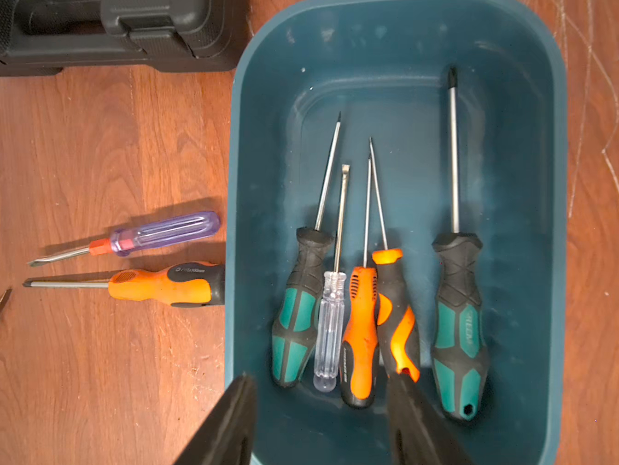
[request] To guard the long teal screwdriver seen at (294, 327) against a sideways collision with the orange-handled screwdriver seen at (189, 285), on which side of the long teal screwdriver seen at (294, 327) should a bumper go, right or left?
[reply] left
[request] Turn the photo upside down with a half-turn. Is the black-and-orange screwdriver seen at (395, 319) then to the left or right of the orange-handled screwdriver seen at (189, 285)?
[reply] left
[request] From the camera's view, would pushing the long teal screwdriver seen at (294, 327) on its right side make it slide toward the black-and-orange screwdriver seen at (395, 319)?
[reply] no
